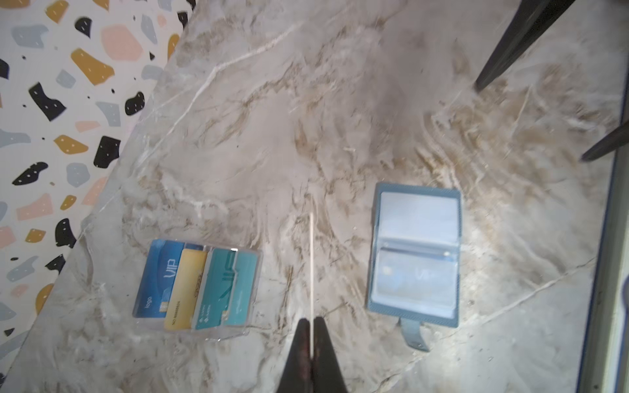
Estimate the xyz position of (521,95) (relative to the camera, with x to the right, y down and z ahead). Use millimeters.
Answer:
(288, -141, 302)

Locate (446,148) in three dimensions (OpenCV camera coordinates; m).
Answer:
(0.187, -0.074, 0.305)

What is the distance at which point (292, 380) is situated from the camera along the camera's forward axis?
0.064 metres

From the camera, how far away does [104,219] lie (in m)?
0.378

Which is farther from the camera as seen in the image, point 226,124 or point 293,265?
point 226,124

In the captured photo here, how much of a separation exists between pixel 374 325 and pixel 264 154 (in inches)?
10.81

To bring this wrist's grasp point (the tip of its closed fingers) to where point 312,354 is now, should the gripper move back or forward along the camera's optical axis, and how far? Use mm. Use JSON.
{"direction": "back", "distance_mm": 21}

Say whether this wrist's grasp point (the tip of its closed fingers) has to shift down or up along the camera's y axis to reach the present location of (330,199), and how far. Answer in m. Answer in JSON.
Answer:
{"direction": "up", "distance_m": 0.060}

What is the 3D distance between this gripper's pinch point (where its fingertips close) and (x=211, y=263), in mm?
213

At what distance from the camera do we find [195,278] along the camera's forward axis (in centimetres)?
27.7

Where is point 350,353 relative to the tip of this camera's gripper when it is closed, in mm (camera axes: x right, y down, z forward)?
(50, 118, 180)

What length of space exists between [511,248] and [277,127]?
13.82 inches

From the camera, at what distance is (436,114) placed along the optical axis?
12.47 inches

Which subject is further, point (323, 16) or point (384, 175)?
point (323, 16)

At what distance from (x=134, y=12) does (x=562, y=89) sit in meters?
0.664

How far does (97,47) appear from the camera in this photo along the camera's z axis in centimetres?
35.3

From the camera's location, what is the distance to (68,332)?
0.346m

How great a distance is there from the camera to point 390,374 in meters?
0.262

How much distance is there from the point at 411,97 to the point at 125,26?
1.598 ft

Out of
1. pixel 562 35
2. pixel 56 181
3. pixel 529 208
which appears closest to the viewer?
pixel 529 208

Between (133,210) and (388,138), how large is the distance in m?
0.424

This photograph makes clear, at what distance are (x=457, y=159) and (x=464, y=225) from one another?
0.084 metres

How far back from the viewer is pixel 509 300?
257mm

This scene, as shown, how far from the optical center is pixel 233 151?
0.363m

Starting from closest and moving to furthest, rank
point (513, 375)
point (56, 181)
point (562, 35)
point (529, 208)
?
point (513, 375) < point (529, 208) < point (562, 35) < point (56, 181)

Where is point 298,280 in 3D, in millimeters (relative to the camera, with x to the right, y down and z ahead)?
(-16, 94, 303)

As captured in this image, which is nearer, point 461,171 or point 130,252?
point 461,171
